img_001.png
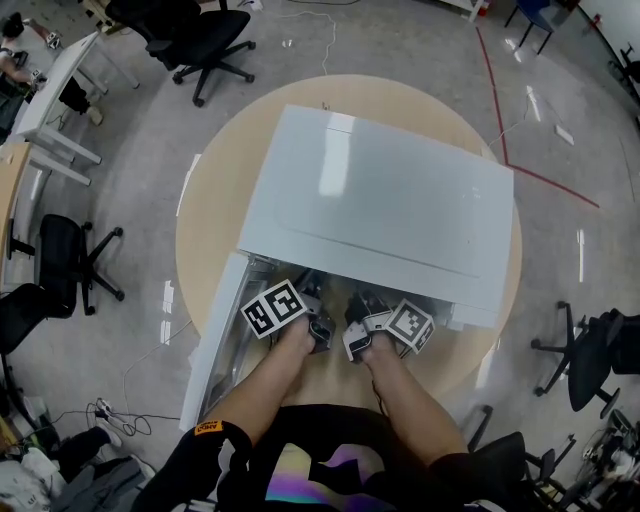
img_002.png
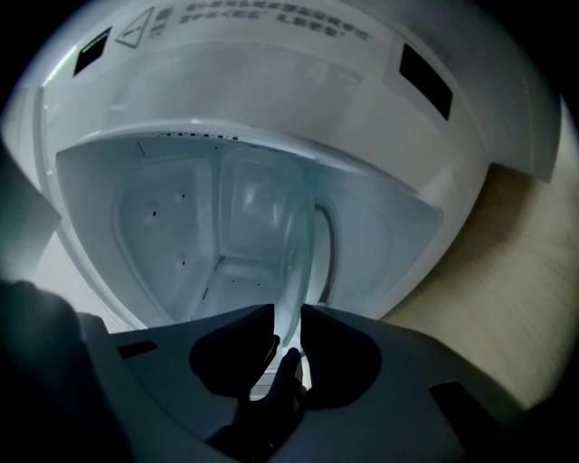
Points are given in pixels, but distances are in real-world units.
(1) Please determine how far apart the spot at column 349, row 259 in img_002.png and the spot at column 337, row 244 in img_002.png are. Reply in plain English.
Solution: That's roughly 0.024 m.
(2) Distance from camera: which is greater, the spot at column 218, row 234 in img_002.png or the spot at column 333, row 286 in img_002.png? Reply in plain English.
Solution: The spot at column 218, row 234 in img_002.png, by depth.
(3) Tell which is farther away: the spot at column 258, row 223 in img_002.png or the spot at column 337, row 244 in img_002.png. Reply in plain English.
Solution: Probably the spot at column 258, row 223 in img_002.png.
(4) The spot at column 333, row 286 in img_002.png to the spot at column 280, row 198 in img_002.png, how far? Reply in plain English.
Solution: 0.201 m or so.
